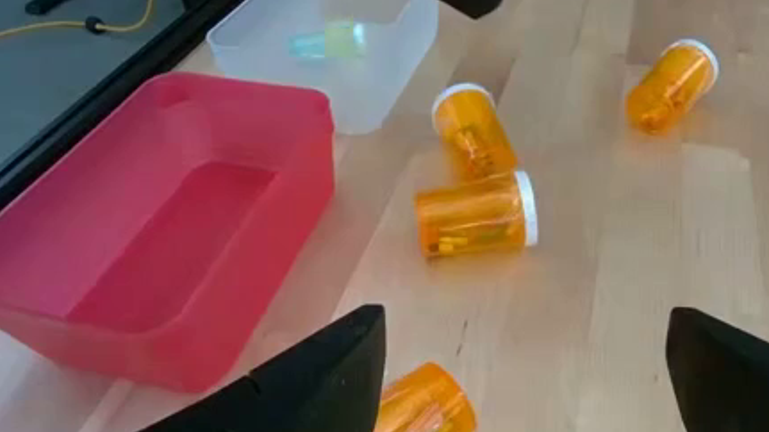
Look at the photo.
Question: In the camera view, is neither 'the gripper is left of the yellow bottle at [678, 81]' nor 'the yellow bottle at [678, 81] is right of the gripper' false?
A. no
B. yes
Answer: B

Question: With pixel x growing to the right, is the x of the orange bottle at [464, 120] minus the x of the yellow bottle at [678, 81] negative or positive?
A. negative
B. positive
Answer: A

